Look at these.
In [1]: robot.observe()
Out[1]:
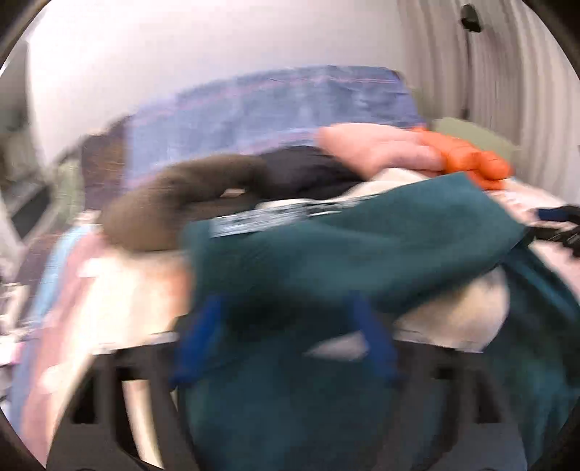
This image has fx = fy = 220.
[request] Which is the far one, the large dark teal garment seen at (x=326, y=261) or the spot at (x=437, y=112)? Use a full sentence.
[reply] When the large dark teal garment seen at (x=326, y=261) and the spot at (x=437, y=112) are compared by camera distance, the farther is the spot at (x=437, y=112).
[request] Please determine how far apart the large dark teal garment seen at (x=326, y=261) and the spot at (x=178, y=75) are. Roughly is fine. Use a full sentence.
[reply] Measured point to point, the large dark teal garment seen at (x=326, y=261) and the spot at (x=178, y=75) are 122 cm apart.
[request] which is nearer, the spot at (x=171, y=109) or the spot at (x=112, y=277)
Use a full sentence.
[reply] From the camera's viewpoint, the closer of the spot at (x=171, y=109) and the spot at (x=112, y=277) is the spot at (x=112, y=277).
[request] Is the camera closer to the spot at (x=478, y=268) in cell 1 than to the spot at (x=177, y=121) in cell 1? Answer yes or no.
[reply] yes
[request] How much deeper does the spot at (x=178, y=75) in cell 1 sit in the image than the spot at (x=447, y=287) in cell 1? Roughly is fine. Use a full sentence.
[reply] The depth of the spot at (x=178, y=75) in cell 1 minus the depth of the spot at (x=447, y=287) in cell 1 comes out to 68 cm.
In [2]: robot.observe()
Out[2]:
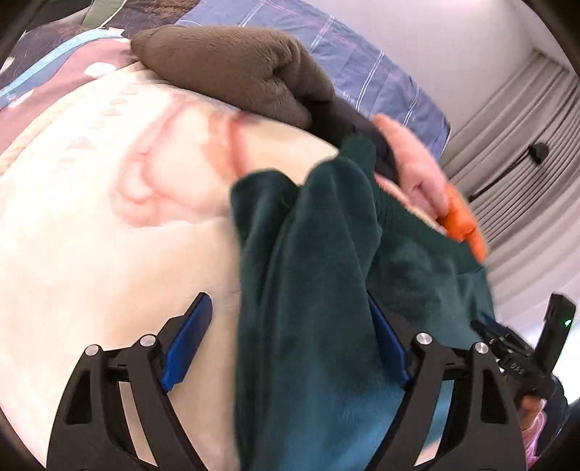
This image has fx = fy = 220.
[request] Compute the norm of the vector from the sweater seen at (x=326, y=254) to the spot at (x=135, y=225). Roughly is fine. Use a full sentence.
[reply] The estimated distance from the spot at (x=135, y=225) to the sweater seen at (x=326, y=254) is 11 cm.
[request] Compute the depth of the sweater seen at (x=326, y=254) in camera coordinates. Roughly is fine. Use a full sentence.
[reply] The estimated depth of the sweater seen at (x=326, y=254) from the camera is 10 cm.
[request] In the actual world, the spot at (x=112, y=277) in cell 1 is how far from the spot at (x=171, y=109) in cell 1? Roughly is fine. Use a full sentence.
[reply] Measured in 3D, the distance from the spot at (x=112, y=277) in cell 1 to the spot at (x=171, y=109) in cell 1 is 86 cm.
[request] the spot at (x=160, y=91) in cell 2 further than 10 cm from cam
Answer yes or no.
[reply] yes
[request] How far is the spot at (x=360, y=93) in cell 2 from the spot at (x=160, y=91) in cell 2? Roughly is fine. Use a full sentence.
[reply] A string stretched from the spot at (x=360, y=93) in cell 2 to the spot at (x=160, y=91) in cell 2 would measure 91 cm.
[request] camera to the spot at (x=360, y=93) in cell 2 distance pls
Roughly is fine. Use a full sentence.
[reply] The distance between the lens and the spot at (x=360, y=93) in cell 2 is 82 cm.
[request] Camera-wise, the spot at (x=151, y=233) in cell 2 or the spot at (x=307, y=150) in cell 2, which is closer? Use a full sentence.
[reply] For the spot at (x=151, y=233) in cell 2 versus the spot at (x=307, y=150) in cell 2, closer to the camera is the spot at (x=151, y=233) in cell 2.
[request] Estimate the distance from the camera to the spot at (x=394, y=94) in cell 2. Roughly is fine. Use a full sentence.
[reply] The range from the camera to the spot at (x=394, y=94) in cell 2 is 85 cm.
